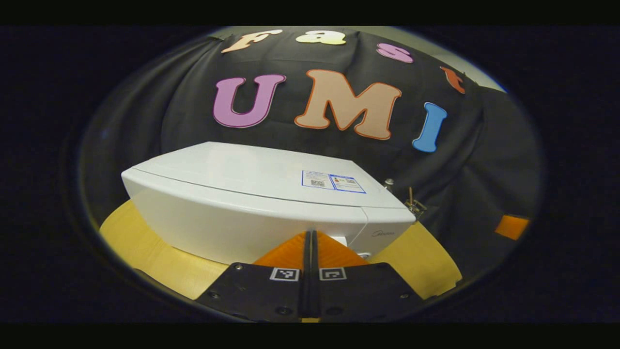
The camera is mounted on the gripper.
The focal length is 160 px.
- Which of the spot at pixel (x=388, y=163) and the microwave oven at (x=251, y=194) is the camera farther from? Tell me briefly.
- The farther one is the spot at pixel (x=388, y=163).
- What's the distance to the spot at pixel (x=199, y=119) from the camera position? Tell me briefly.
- It's 0.522 metres away.
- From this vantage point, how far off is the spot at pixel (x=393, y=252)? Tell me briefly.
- Roughly 0.359 metres.
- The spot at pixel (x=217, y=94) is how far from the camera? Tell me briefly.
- The camera is 0.480 metres from the spot at pixel (x=217, y=94).
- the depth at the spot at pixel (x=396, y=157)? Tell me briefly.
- 0.582 metres from the camera.
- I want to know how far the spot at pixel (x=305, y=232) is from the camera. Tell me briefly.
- Close to 0.137 metres.
